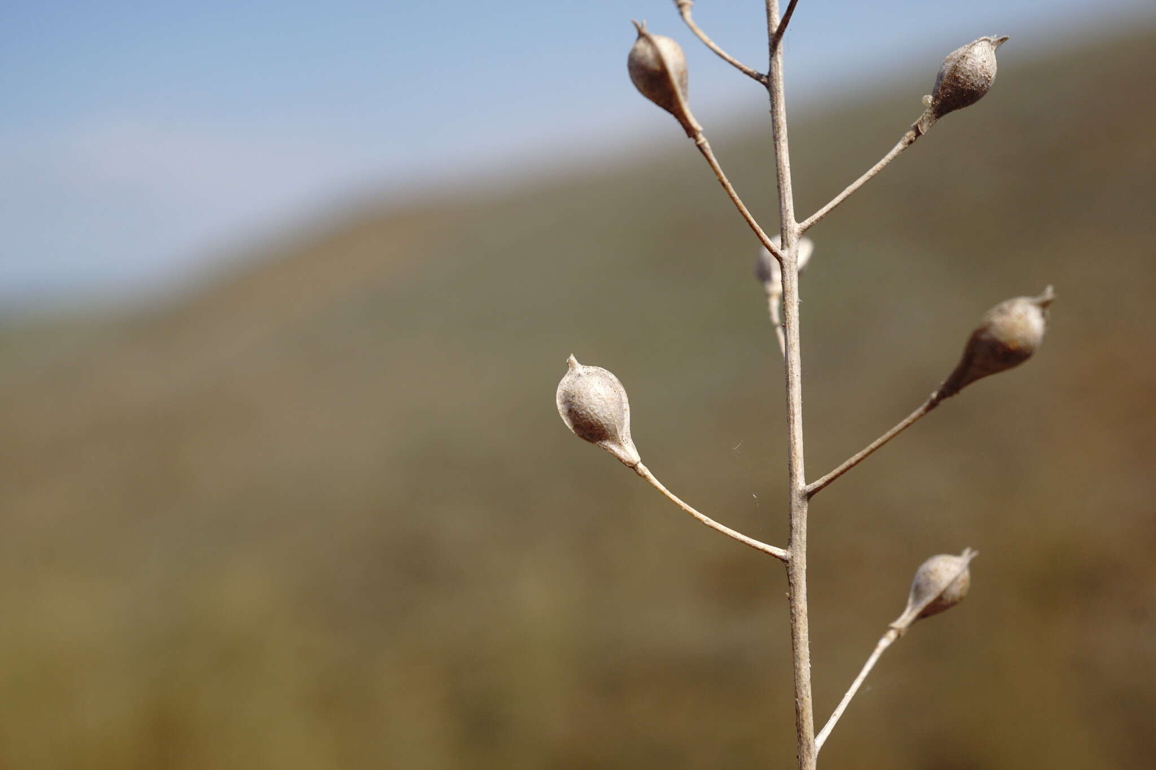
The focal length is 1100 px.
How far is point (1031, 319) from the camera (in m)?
0.059
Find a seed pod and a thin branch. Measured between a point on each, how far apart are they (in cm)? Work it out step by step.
Seed pod: at (1001, 341), depth ≈ 5.9 cm
Thin branch: at (708, 152), depth ≈ 6.4 cm
Gap across the image ≈ 1.9 cm
Depth gap = 6.4 - 5.9 = 0.5 cm
Distance = √(gap across the image² + depth gap²) = √(1.9² + 0.5²) = 2.0 cm
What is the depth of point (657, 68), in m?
0.062
